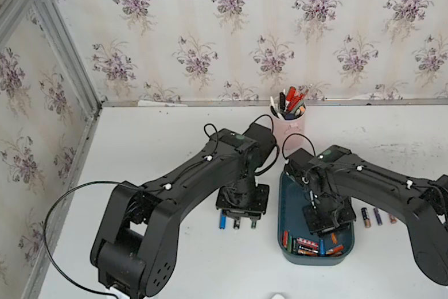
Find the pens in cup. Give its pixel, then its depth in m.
(290, 105), 1.086 m
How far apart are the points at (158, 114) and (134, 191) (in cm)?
71.5
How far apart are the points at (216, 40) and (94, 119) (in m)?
0.448
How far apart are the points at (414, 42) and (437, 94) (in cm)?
22.4
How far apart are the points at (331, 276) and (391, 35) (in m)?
0.638
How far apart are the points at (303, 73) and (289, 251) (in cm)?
51.5
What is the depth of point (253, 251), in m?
0.942
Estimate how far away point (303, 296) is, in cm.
87.4
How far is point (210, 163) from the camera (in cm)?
62.6
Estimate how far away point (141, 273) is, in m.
0.513
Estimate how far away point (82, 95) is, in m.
1.207
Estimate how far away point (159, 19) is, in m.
1.063
